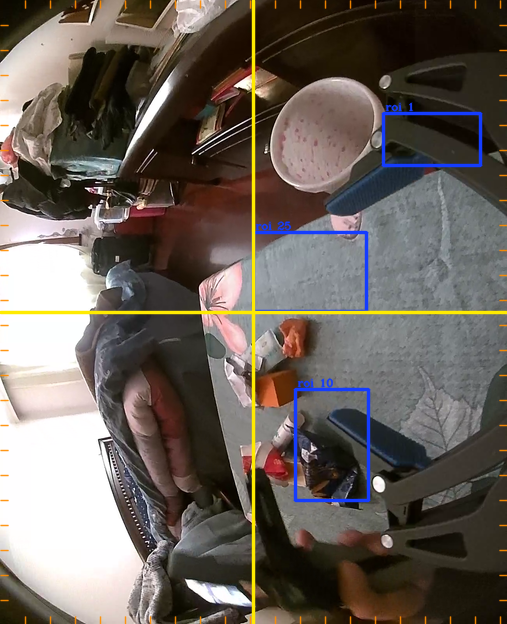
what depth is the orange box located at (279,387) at 25.2 cm
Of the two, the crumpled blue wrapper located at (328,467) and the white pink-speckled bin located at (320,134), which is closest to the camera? the crumpled blue wrapper
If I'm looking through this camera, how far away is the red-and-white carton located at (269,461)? 24.9 cm
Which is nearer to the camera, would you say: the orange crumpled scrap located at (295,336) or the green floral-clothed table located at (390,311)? the green floral-clothed table
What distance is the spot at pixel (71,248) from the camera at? 214.2 cm
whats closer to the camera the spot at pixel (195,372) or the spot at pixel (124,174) the spot at pixel (195,372)
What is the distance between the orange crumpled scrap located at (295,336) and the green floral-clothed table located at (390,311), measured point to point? 10.0 cm
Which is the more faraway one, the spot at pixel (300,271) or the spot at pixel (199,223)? the spot at pixel (199,223)
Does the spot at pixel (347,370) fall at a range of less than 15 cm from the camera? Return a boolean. false
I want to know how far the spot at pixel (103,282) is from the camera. 251.3 cm
